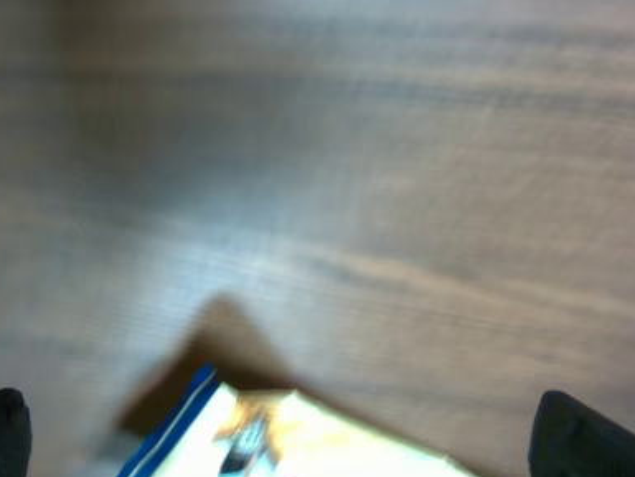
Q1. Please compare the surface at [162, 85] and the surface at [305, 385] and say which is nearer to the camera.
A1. surface at [162, 85]

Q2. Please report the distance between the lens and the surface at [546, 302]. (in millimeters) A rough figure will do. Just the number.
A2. 257

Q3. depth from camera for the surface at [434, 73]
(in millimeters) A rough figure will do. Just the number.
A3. 193

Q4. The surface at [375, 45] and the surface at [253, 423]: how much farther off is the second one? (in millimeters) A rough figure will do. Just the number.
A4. 49

